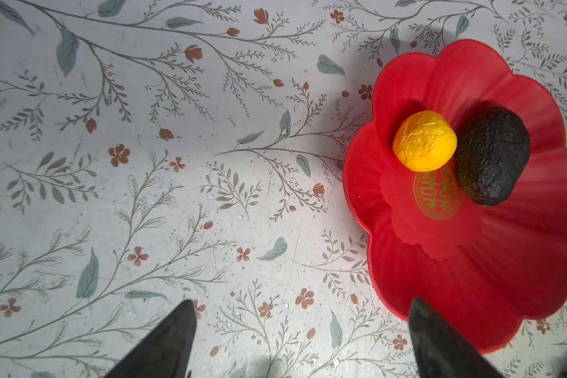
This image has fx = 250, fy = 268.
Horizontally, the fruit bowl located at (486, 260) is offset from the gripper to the right.
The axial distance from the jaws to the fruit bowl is 13.0 cm.
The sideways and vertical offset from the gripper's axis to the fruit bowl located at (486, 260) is 19.7 cm to the right and 10.8 cm down.
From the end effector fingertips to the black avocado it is 23.4 cm.
